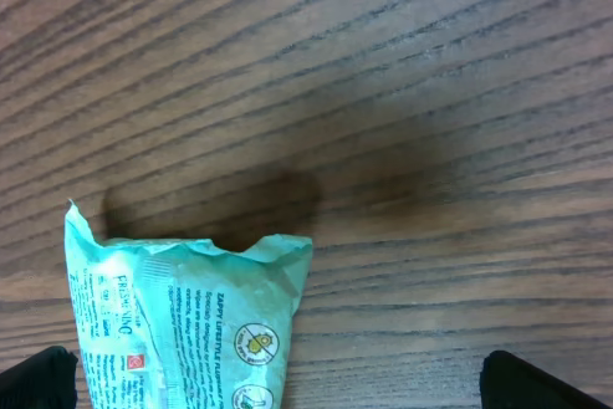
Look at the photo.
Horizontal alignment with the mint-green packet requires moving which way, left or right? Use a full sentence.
The mint-green packet is positioned to the gripper's left.
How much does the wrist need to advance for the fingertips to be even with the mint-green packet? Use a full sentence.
Ignoring sideways offset, the mint-green packet is ahead of the fingertips along the tool axis by 2.5 centimeters.
